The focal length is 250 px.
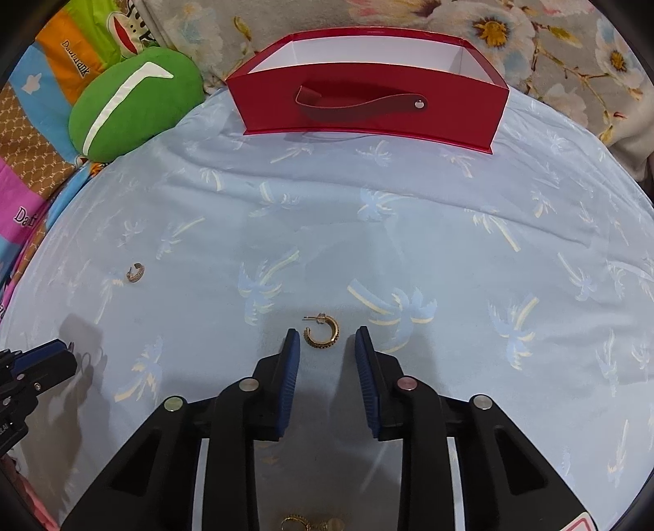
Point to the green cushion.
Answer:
[135, 102]

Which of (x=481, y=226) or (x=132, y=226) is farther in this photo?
(x=132, y=226)

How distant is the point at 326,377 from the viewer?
11.8 centimetres

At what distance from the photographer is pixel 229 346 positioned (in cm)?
13.0

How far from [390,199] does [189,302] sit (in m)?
0.164

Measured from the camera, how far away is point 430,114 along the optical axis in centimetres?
21.9

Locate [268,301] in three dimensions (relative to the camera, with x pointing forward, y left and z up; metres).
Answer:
(0.145, 0.035, -0.016)

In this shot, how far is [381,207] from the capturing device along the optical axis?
0.597 feet

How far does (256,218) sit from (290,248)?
4.4cm

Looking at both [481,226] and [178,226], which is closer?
[481,226]

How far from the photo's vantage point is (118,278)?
6.63 inches

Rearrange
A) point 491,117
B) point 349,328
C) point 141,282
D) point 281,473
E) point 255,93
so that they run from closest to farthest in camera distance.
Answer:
point 281,473, point 349,328, point 141,282, point 491,117, point 255,93

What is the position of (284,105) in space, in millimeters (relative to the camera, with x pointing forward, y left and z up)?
(251, 53, 203)

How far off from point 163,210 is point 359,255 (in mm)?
203

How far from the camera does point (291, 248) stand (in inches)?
6.55

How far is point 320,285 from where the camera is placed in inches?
5.85

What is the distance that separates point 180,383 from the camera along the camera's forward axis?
118 mm

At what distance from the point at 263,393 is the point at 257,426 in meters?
0.013

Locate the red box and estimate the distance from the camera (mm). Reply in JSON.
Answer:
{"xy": [368, 102], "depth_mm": 206}

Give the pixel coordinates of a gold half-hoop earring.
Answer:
(323, 332)
